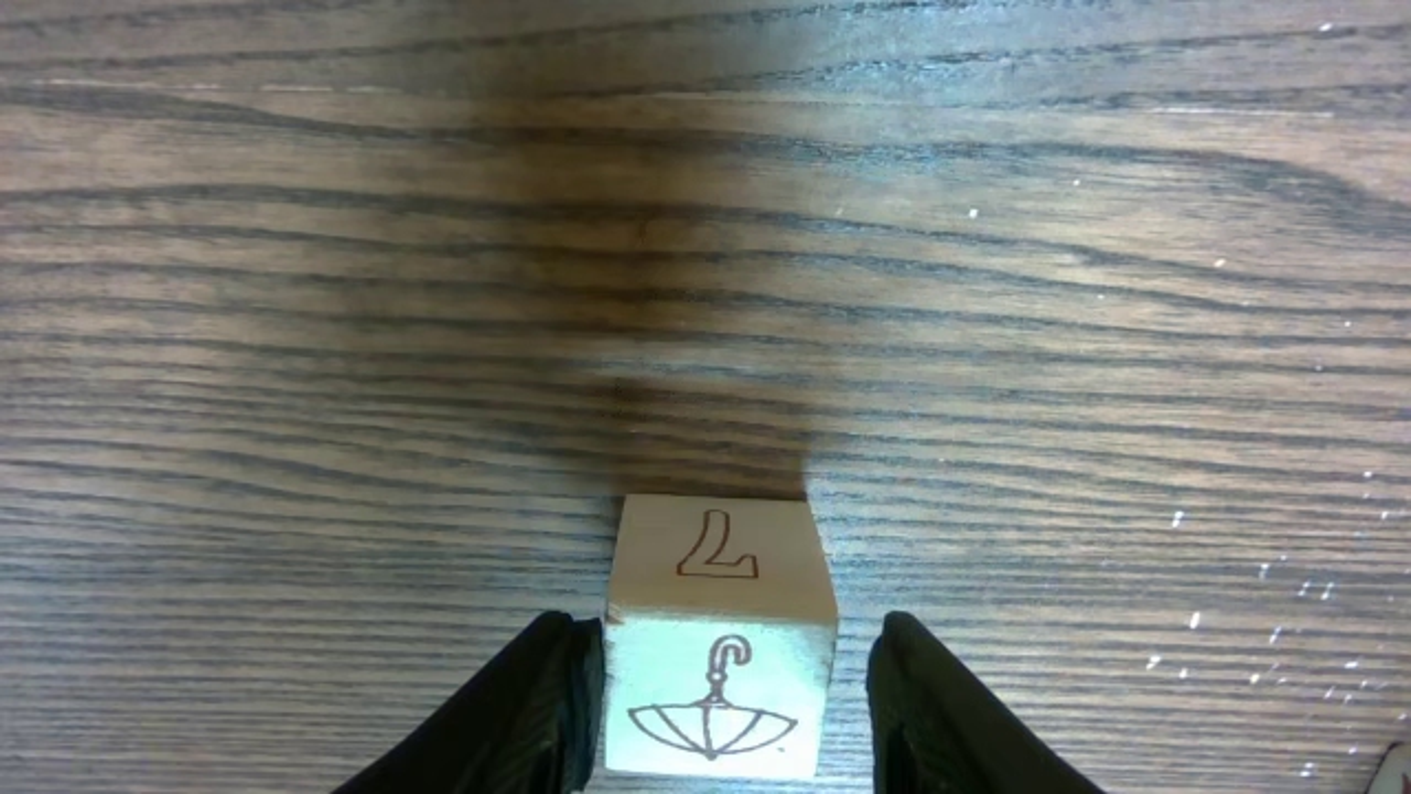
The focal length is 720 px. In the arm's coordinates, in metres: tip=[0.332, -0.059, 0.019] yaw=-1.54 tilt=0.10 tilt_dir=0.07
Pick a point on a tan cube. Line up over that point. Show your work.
Tan cube: at (722, 607)
Where the gripper would land: (701, 652)
Gap right in the image: about 0.002 m
Gap up in the image: about 0.008 m
Image right, in the arm's axes = (cos(yaw), sin(yaw)) = (cos(-1.54), sin(-1.54)) = (0.031, -1.000)
Image up, in the arm's axes = (-sin(yaw), cos(yaw)) = (1.000, 0.031)
Move = gap right * image right + gap up * image up = 0.002 * (0.031, -1.000) + 0.008 * (1.000, 0.031) = (0.008, -0.002) m
Target = tip + move = (0.332, -0.059) + (0.008, -0.002) = (0.340, -0.061) m
Length of the move = sqrt(0.008^2 + (-0.002)^2) = 0.008 m
Lined up before moving (within 0.02 m)? 0.008 < 0.02, so yes
